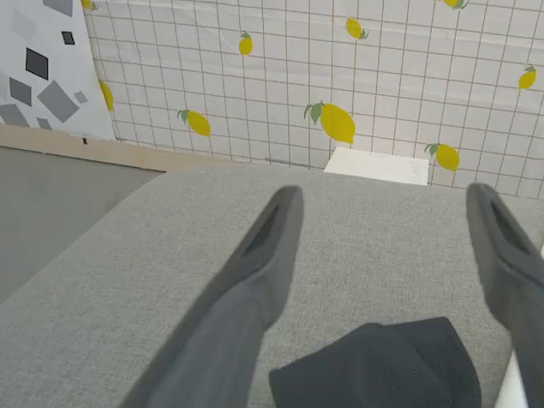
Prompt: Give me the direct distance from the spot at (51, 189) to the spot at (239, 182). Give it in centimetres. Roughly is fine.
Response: 89 cm

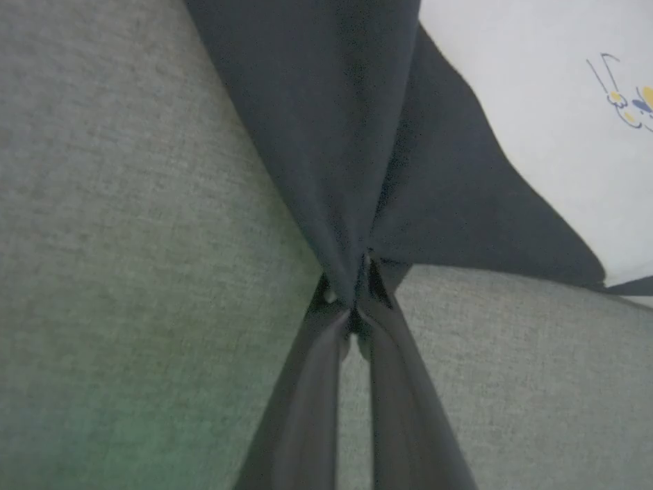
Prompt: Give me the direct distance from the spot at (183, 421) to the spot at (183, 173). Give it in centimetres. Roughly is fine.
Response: 8 cm

